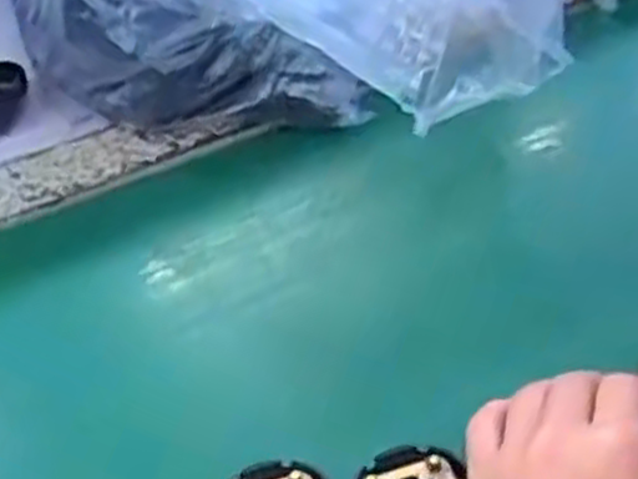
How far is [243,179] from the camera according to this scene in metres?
0.548

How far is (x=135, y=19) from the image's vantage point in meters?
0.539

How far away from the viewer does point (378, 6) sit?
52.9 cm

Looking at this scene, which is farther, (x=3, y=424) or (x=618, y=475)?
(x=3, y=424)

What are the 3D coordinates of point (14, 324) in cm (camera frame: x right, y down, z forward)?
(-16.9, 4.8, 51.7)

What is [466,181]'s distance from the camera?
1.883 feet

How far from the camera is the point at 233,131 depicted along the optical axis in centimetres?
57.7

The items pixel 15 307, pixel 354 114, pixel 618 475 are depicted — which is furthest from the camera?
pixel 354 114

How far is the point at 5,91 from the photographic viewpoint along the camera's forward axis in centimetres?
61.4

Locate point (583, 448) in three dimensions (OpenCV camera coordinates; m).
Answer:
(0.097, 0.076, 0.329)

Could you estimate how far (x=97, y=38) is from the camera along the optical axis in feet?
1.727

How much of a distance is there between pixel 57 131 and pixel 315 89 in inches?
6.65

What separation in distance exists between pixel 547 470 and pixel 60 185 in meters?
0.349

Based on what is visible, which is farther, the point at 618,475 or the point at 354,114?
the point at 354,114

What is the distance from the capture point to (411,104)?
50.2cm

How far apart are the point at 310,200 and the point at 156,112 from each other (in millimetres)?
111

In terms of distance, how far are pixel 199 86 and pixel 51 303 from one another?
15.5 cm

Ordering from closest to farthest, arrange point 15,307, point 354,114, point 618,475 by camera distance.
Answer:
point 618,475
point 15,307
point 354,114

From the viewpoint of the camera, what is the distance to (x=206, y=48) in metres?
0.546

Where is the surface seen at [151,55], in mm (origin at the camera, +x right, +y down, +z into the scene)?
(-97, -106, 547)

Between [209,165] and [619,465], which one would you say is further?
[209,165]

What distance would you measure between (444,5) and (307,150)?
116 mm

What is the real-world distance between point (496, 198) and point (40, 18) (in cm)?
30.0
